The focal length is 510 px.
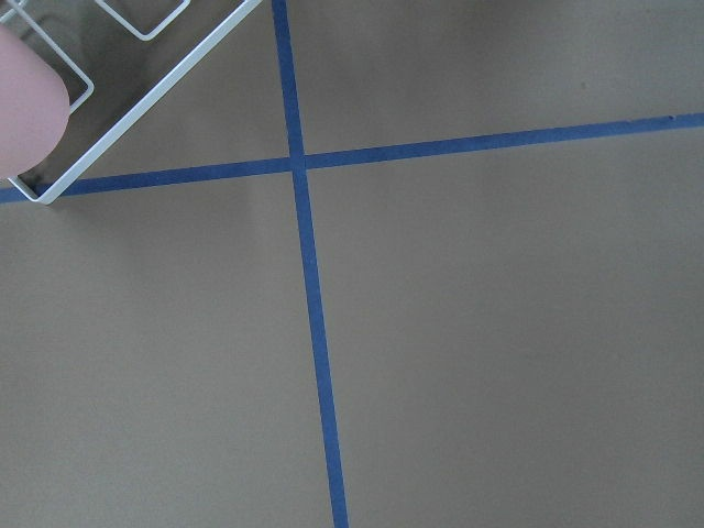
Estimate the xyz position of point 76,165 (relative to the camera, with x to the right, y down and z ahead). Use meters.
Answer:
(-0.182, -0.067, 0.336)

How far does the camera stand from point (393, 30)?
0.352 metres

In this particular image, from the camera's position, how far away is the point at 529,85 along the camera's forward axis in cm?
35.7

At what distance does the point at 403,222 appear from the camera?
0.353 meters

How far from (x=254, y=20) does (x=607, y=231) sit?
0.934 ft

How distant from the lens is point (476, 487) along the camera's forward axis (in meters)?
0.357

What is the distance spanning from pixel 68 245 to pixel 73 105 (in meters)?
0.094

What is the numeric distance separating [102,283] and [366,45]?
0.792 ft

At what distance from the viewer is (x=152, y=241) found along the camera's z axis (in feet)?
1.134

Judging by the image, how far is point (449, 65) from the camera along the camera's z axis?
1.162 ft

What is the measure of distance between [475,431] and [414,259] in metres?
0.128

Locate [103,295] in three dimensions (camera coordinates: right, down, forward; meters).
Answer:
(-0.167, 0.019, 0.344)

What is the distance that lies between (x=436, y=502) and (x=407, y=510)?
2.1 cm

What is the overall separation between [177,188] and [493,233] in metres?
0.218

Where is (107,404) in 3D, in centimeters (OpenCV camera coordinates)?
(-16.5, 9.3, 34.5)

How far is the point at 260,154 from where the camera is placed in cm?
34.9

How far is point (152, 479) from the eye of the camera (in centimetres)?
34.6

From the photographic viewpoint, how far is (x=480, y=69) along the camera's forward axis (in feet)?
1.165
